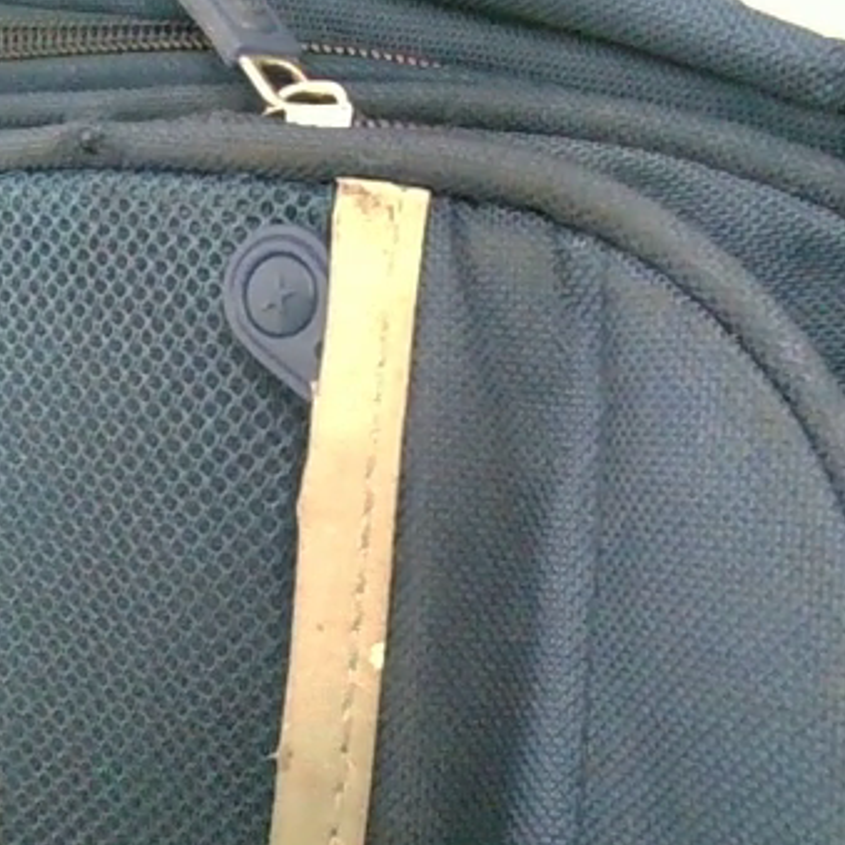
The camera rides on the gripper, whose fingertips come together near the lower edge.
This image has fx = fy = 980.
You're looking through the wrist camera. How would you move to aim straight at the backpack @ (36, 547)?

4.0 cm to the left and 1.4 cm up

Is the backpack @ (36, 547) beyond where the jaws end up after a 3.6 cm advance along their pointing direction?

No

